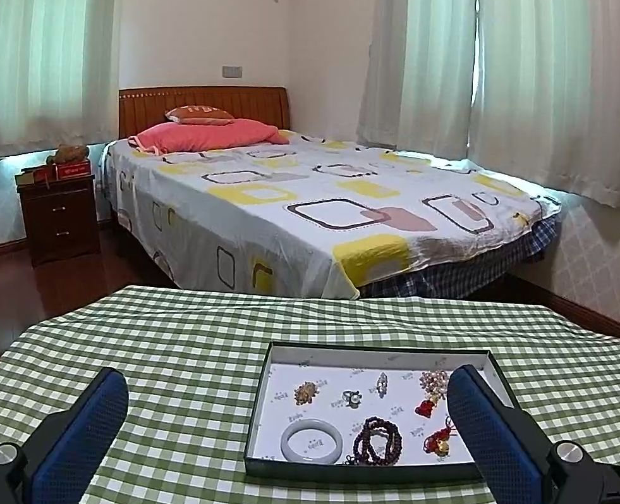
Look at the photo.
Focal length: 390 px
1. Okay, how far behind pixel (389, 486) does pixel (222, 317) sit, in feet?
The gap is 1.0 ft.
2. Please tell me the depth of pixel (419, 472) as seen from the camera. Measure in feet.
Estimated at 1.1 ft.
3. Identify whichever of pixel (146, 221) and pixel (358, 43) lies farther from the camera.
Pixel (358, 43) is the farther one.
4. how about pixel (289, 71), is it farther than 20 ft from the camera
no
5. If I'm looking through this camera, how far away is pixel (586, 260), in feet?
Looks like 5.0 ft.
